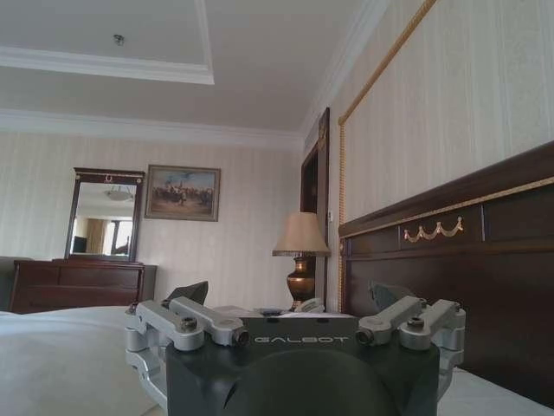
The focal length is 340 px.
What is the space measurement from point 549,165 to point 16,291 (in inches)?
150.06

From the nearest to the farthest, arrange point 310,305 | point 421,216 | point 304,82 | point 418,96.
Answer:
point 421,216, point 418,96, point 310,305, point 304,82

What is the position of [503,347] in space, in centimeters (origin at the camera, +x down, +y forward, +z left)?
(33.4, 81.9, -56.3)

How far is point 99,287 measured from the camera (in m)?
3.116

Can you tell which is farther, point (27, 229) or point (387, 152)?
point (27, 229)

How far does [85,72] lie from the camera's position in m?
2.904

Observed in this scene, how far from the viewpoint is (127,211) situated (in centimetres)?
367.7

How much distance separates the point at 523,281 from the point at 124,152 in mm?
3878

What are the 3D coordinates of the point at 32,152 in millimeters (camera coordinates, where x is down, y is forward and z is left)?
(-644, 3711, 2658)

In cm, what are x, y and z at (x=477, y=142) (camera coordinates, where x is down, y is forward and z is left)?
(-20.4, 101.0, -61.5)

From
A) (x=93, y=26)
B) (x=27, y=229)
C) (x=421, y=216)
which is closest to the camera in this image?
(x=421, y=216)

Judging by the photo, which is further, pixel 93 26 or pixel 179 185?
pixel 179 185

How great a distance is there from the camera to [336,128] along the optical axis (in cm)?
261.6

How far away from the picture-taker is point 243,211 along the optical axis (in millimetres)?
3849

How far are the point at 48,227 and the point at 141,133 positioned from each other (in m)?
1.421

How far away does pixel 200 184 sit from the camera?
384.0cm

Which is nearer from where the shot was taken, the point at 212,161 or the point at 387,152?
the point at 387,152

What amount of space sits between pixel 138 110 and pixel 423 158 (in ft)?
10.348

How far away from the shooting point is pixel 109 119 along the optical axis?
3808mm

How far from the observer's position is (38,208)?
3.622m

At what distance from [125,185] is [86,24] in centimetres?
166.6

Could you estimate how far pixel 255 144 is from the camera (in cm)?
398.6

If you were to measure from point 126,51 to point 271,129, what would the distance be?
172.6 cm
